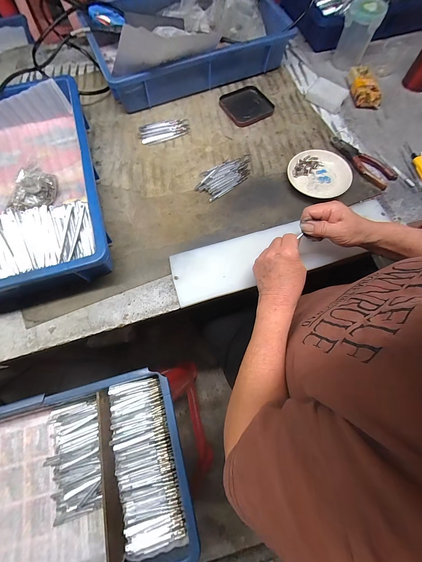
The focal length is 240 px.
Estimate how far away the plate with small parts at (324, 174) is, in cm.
47.2
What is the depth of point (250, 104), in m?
0.553
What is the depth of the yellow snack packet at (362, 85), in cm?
53.8
